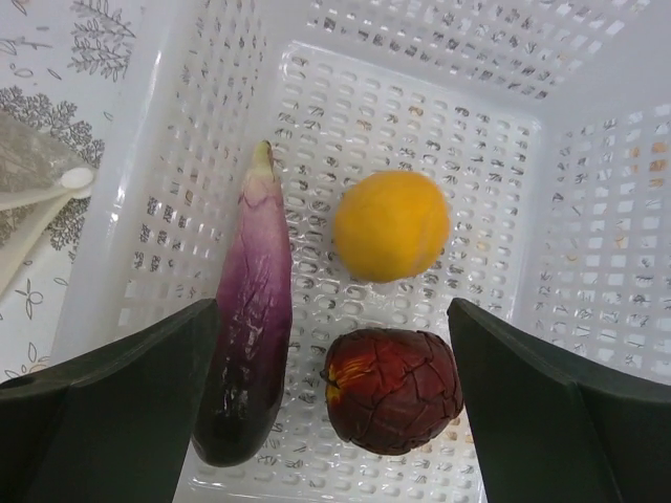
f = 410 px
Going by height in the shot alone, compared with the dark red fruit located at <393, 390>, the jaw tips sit higher.
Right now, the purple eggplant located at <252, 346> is 2.3 inches from the gripper tips.
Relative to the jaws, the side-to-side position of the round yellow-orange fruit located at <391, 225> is 1.1 inches to the right.
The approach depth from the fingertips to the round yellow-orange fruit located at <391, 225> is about 2.4 inches.
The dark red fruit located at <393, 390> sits 2.5 inches from the gripper's fingertips.
